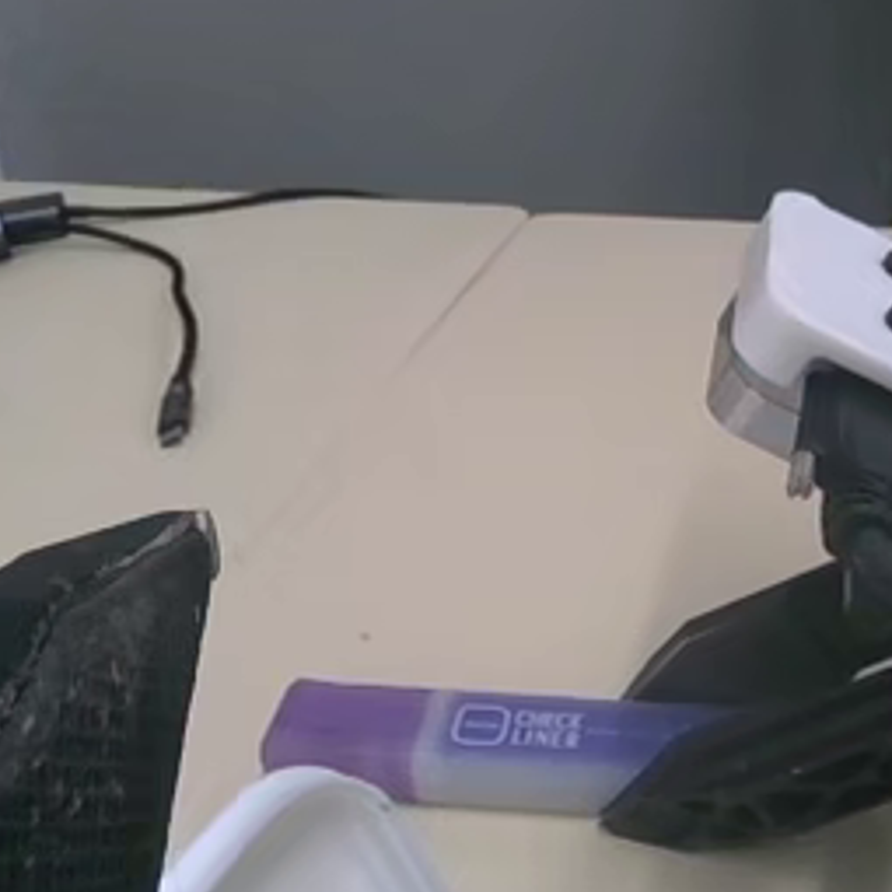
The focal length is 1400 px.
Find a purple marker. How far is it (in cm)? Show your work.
Pixel: (421, 743)
Endpoints: (489, 805), (497, 693)
Apparent span = sqrt((497 - 489)**2 + (805 - 693)**2) = 112 px
Physical span ~ 2.4 cm
Depth = focal length * physical span / apparent span = 1400 * 2.4 / 112 = 30.0 cm
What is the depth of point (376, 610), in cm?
35.4
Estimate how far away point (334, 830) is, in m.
0.171
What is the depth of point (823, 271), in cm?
21.4
